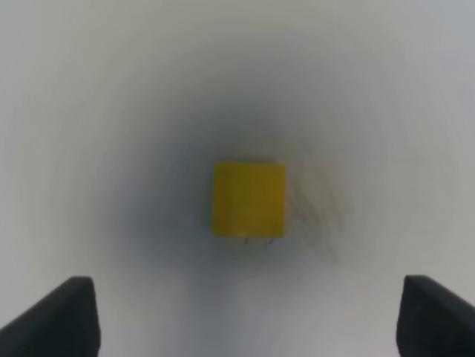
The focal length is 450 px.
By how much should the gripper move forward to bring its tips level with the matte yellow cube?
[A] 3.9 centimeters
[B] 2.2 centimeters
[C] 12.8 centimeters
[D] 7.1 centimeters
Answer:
[C] 12.8 centimeters
